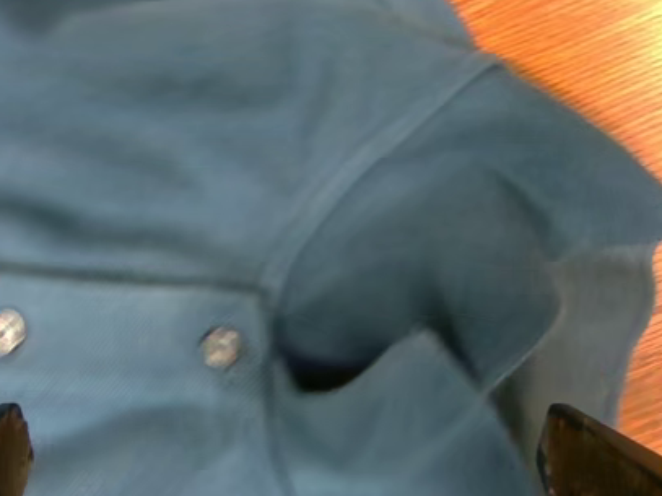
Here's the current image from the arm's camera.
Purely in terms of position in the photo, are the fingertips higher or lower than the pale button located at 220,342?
Lower.
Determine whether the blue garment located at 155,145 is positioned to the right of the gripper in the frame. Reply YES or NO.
NO.
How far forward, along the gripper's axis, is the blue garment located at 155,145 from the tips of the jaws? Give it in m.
About 0.121 meters.
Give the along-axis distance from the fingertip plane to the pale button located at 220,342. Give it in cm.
About 9.2 centimeters.
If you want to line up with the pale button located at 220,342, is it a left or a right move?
Left.
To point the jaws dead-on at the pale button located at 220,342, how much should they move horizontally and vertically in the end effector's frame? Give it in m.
0.025 meters left; 0.049 meters down.
